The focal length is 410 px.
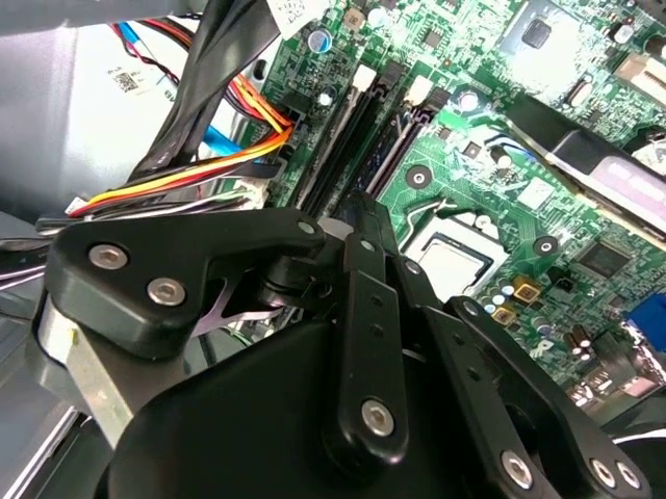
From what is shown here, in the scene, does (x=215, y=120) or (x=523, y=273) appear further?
(x=523, y=273)

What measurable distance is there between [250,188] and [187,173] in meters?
0.04

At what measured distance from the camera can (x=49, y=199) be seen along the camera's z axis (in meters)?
0.23

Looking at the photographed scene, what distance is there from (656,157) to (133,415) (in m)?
0.21

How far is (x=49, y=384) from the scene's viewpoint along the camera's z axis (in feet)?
0.28

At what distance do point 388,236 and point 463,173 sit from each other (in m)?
0.06

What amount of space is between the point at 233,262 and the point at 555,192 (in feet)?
0.53

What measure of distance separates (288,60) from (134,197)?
82mm

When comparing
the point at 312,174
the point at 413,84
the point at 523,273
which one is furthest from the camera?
the point at 523,273

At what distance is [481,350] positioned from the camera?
113 millimetres

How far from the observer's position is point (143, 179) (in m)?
0.14

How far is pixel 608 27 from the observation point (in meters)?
0.15

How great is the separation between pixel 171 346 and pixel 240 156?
91 mm

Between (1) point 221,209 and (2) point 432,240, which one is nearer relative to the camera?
(1) point 221,209

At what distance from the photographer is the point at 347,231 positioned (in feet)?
0.47

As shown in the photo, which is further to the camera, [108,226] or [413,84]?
[413,84]

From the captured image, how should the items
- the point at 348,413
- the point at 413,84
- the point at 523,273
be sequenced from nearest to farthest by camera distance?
the point at 348,413 < the point at 413,84 < the point at 523,273

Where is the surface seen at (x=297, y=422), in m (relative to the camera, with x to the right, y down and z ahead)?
(-0.006, 0.028, 0.066)

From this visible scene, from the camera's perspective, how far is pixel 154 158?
0.459ft

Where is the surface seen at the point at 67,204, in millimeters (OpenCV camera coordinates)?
(-153, -24, 236)

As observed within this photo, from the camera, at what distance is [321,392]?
0.241ft

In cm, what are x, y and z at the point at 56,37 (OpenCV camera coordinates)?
(-12.8, -9.7, 18.9)

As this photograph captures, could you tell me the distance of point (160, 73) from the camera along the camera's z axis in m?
0.14
